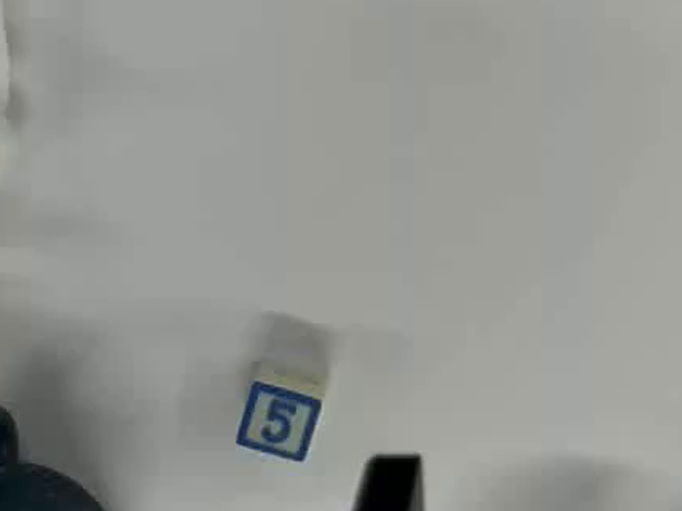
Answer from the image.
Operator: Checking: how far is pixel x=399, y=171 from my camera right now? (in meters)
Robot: 0.491
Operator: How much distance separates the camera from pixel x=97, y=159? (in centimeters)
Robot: 50.1
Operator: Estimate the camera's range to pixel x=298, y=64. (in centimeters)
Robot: 48.5
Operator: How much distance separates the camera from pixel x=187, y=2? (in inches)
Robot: 19.1
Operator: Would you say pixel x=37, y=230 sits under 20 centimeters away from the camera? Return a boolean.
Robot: False
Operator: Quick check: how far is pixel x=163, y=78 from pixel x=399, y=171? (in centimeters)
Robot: 10.0
